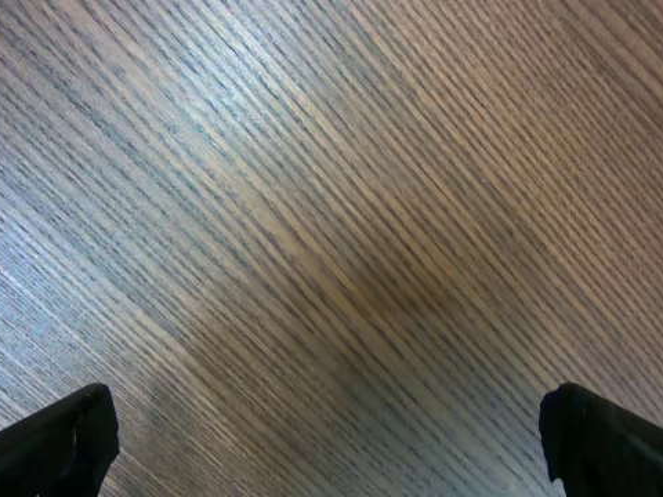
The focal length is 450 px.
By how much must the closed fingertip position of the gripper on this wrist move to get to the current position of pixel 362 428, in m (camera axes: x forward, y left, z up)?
(0.030, -0.008, -0.017)

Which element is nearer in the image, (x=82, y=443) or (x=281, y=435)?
(x=82, y=443)

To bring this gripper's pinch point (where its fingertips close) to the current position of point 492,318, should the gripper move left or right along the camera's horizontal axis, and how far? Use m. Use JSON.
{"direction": "right", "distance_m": 0.044}

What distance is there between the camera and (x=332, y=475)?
126mm

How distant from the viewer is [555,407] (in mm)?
94

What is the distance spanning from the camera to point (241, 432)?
12.4cm

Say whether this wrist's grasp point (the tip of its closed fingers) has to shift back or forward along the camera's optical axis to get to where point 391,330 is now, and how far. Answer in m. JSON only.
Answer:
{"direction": "forward", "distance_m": 0.028}

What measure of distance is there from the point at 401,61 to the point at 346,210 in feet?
0.136

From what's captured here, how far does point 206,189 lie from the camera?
11.8 cm

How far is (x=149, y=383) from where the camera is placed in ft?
0.402

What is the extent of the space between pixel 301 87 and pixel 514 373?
97 millimetres

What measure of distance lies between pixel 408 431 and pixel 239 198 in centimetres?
8.0

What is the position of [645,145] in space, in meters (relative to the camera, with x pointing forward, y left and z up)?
(0.120, -0.086, 0.028)

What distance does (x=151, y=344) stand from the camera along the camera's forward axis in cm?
12.1

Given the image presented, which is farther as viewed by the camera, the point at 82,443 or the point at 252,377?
the point at 252,377

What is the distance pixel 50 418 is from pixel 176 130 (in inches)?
2.86

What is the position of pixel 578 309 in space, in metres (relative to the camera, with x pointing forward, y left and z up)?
(0.124, -0.069, -0.017)

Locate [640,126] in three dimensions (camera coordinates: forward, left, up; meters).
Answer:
(0.119, -0.084, 0.033)

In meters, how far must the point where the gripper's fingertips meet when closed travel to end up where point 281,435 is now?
0.038

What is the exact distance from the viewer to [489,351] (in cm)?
12.4

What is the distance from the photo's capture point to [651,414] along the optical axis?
0.127 metres

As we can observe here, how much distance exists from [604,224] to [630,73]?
41 millimetres

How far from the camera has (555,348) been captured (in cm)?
12.4

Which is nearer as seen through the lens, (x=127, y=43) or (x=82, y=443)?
(x=82, y=443)

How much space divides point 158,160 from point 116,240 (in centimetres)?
2.4
